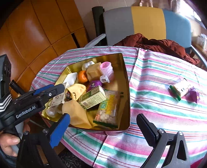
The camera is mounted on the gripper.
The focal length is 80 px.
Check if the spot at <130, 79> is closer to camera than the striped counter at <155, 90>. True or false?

false

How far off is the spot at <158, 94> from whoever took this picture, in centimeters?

19.8 cm

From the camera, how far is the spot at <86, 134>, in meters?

0.184 m

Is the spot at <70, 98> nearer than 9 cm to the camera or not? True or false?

false

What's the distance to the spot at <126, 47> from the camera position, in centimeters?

43.0 cm

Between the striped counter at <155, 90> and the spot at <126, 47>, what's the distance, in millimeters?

352 mm

